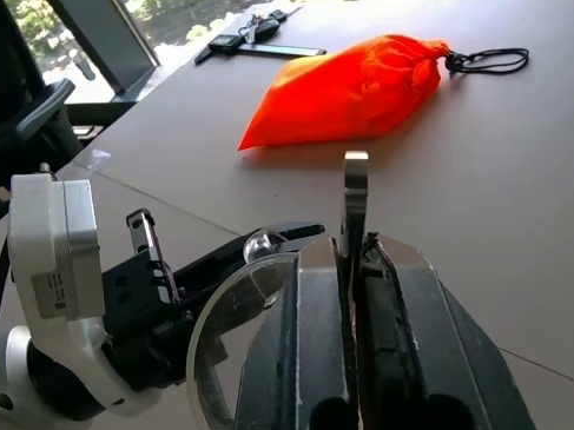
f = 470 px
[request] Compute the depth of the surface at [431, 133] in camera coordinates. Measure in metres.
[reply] 0.417
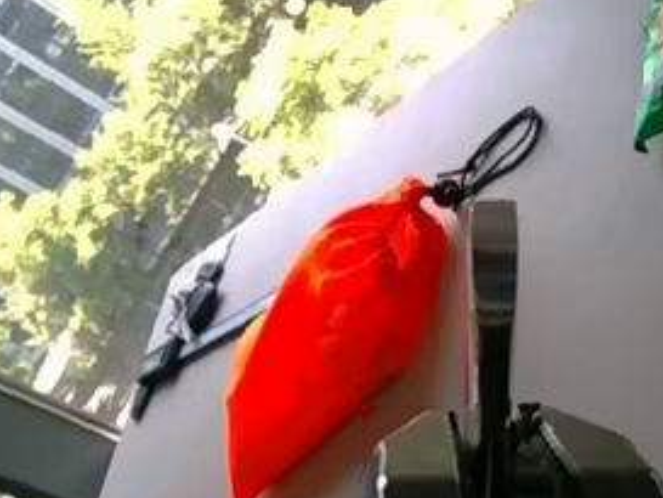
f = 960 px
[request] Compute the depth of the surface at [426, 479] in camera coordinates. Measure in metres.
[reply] 0.076
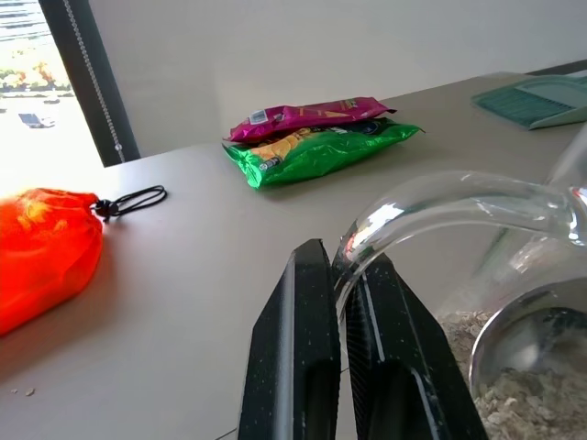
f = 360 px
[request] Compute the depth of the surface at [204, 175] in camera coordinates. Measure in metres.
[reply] 0.423
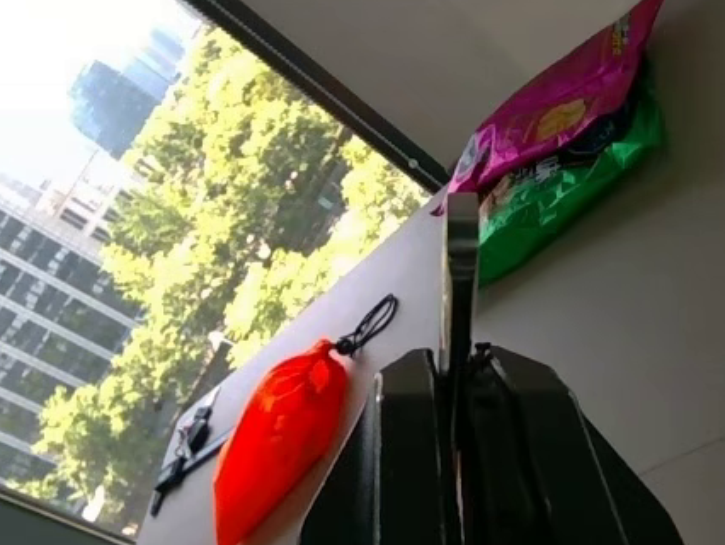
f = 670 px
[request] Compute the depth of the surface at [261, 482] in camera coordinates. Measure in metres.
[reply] 0.565
